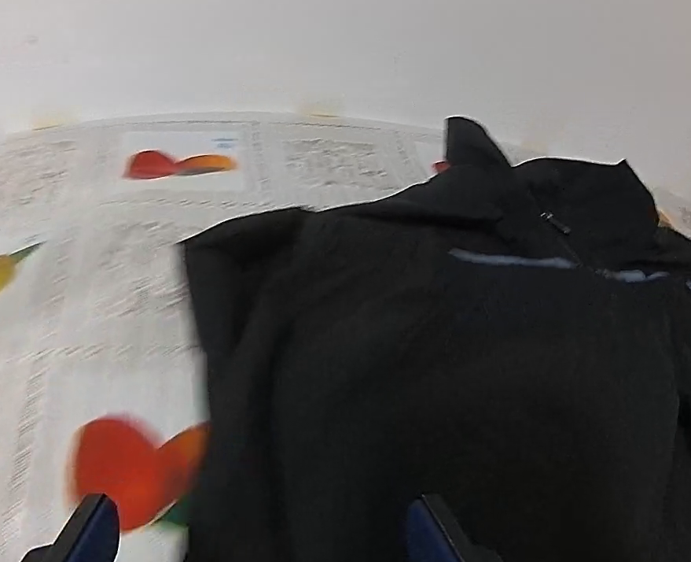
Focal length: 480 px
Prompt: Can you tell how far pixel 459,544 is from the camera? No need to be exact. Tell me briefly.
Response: The picture puts pixel 459,544 at a depth of 0.09 m.

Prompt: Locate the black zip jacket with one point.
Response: 468,378

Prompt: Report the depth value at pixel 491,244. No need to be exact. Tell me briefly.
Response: Looking through the camera, pixel 491,244 is about 0.30 m away.

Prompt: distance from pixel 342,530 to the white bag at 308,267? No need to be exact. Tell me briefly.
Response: I don't see any white bag in this image.

